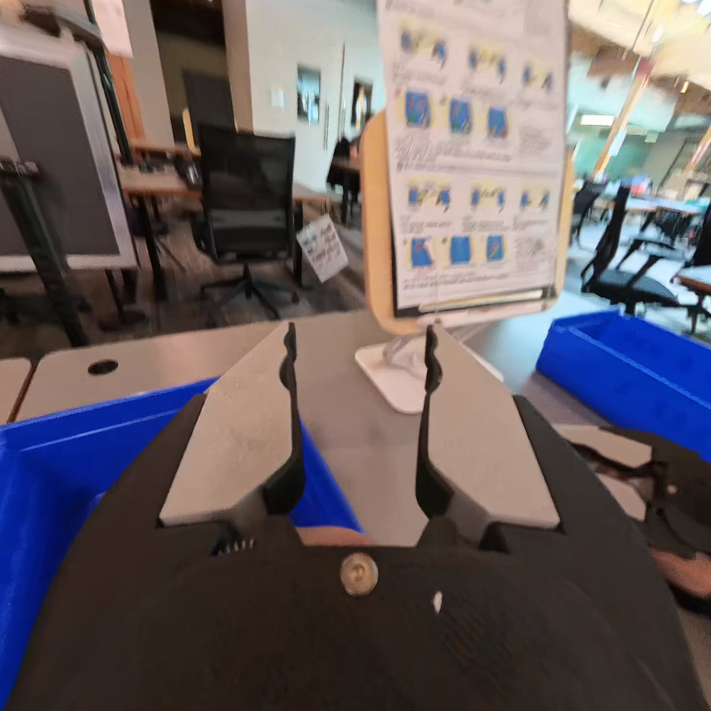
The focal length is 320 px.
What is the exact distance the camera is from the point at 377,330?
63.7cm

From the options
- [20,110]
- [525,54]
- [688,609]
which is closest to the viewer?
[688,609]

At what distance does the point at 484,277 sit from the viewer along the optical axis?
40.2 centimetres

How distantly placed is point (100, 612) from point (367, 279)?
0.32 m

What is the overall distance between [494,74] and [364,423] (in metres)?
0.44

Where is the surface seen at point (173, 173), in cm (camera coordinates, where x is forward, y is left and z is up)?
(215.2, 122.3, 122.5)

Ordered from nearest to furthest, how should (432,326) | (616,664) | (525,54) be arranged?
(616,664) → (432,326) → (525,54)

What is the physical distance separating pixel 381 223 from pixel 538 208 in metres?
0.25

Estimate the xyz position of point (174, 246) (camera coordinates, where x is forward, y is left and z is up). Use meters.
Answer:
(3.017, 1.701, 1.026)

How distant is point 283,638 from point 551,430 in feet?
0.24

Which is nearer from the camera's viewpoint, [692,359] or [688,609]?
[688,609]

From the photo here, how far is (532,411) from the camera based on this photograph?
0.279ft

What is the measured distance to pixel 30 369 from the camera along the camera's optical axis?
0.44 m

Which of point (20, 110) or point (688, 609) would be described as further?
point (20, 110)

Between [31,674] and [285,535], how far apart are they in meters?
0.04

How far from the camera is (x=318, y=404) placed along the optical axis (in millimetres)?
446

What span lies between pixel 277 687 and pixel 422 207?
0.38 meters

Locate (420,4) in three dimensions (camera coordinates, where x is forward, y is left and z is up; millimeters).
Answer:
(307, -65, 344)

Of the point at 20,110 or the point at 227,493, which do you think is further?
the point at 20,110

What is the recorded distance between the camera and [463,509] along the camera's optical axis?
0.214ft

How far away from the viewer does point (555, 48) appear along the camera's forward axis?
0.39 m

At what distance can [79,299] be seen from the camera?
6.267 ft

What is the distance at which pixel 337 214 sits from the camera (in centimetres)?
497.6
